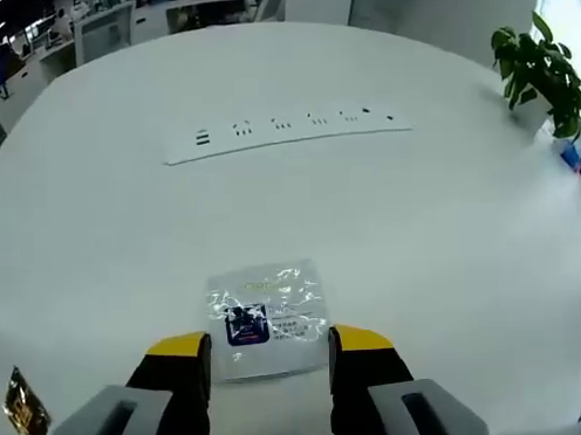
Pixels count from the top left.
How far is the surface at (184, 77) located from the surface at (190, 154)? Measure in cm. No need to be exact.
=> Close to 21 centimeters.
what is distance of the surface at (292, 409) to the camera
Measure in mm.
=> 114 millimeters from the camera.
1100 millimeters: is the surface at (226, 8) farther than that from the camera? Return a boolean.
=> True
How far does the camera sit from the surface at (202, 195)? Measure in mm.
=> 194 millimeters.
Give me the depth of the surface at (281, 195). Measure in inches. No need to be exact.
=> Roughly 8 inches.
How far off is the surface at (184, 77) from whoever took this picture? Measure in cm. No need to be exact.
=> Approximately 32 centimeters.
